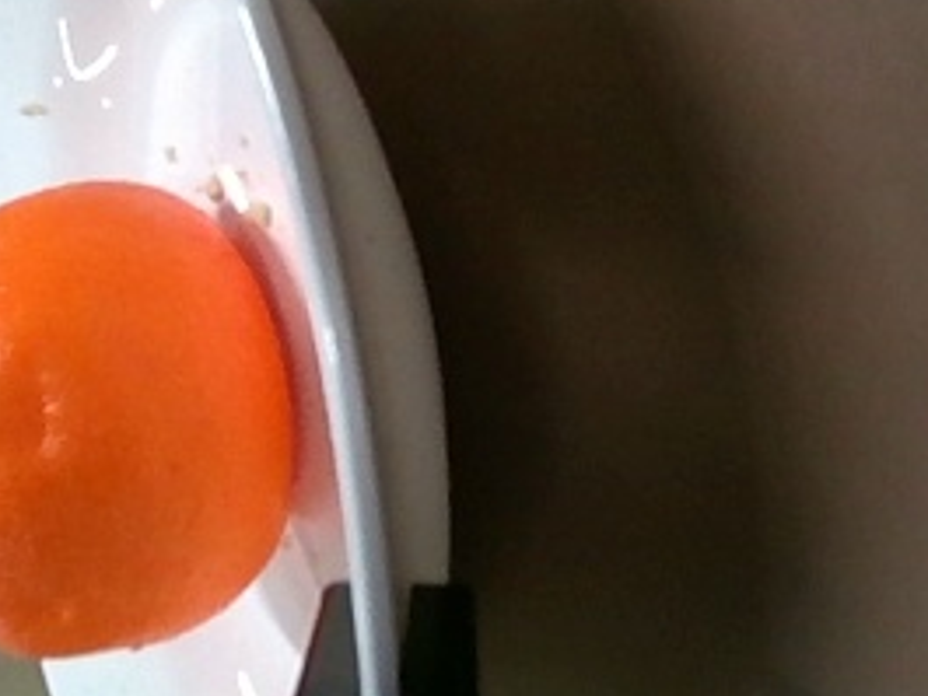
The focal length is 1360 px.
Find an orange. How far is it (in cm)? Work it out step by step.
Position in the image: (89, 417)
Edges: (53, 191), (122, 643)
Size in the image = sqrt((122 - 53)^2 + (643 - 191)^2) = 457 px
Actual size: about 6.8 cm
Depth = focal length * actual size / size in the image = 1360 * 6.8 / 457 = 20.2 cm
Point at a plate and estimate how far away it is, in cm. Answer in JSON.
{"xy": [120, 33], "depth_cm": 24.6}
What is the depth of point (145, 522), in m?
0.190
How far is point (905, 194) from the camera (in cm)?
13.7
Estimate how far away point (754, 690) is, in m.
0.161
